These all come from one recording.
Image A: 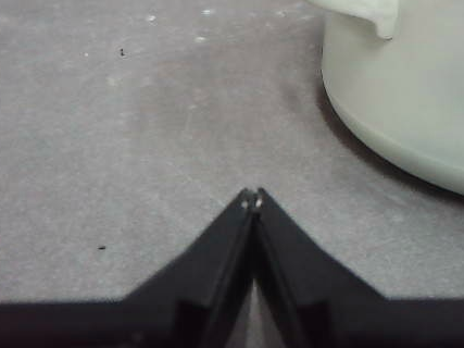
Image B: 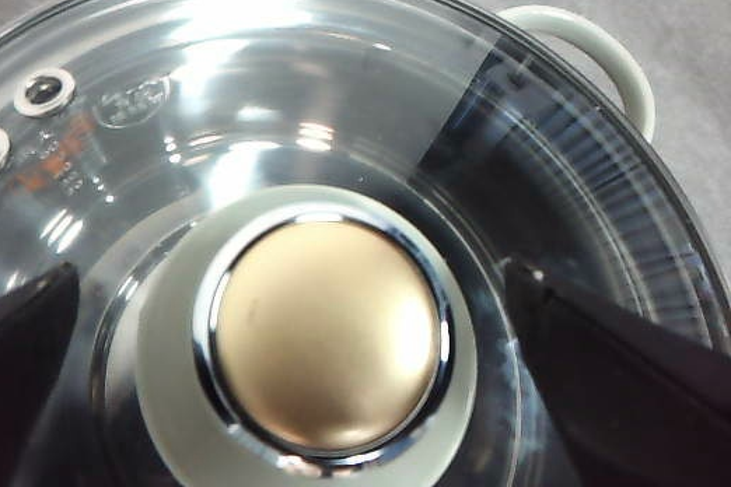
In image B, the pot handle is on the right.
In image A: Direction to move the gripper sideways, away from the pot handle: left.
